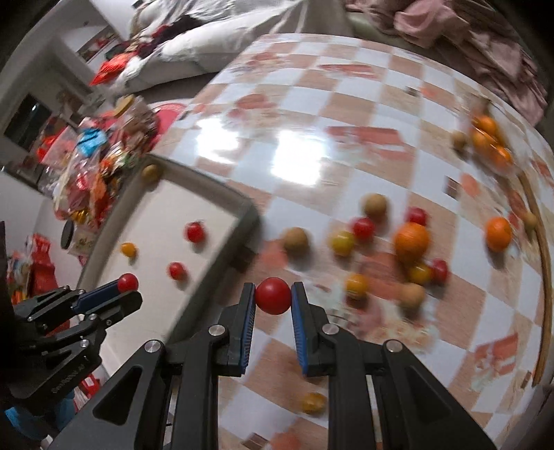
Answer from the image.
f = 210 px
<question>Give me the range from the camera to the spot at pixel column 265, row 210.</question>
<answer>Its depth is about 22.1 centimetres.</answer>
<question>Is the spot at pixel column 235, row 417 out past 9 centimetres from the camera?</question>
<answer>Yes</answer>
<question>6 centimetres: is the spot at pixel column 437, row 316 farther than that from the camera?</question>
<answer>Yes</answer>
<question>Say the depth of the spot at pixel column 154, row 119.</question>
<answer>About 64.7 centimetres from the camera.</answer>
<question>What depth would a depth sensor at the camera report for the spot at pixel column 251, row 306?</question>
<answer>Approximately 9.7 centimetres.</answer>
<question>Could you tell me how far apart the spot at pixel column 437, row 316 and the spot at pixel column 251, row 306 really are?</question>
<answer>They're about 17.6 centimetres apart.</answer>
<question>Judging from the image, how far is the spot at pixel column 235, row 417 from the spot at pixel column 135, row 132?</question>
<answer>It's about 85.1 centimetres.</answer>
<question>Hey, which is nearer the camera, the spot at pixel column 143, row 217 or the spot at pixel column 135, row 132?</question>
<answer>The spot at pixel column 143, row 217 is closest.</answer>
